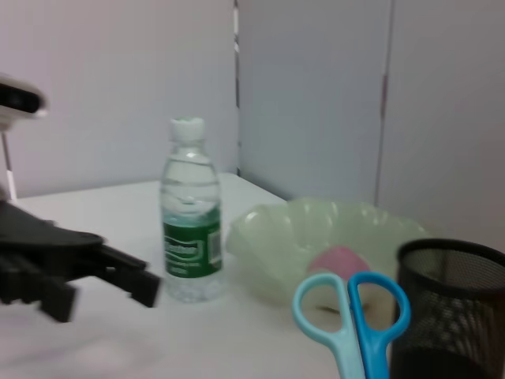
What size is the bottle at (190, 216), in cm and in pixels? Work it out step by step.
True size ~ 18.1 cm
Edge pixels: (185, 117), (196, 302)
Size in pixels = sqrt((196 - 185)**2 + (302 - 117)**2) = 185 px
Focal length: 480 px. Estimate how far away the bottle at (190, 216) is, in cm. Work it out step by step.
Distance from the camera = focal length * true size / size in pixels = 480 * 18.1 / 185 = 47.0 cm
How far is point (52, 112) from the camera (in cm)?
78.2
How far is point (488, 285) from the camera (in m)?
0.350
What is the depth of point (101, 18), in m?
0.777
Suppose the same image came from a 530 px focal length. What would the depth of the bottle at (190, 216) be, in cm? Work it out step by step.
Distance from the camera = focal length * true size / size in pixels = 530 * 18.1 / 185 = 51.9 cm
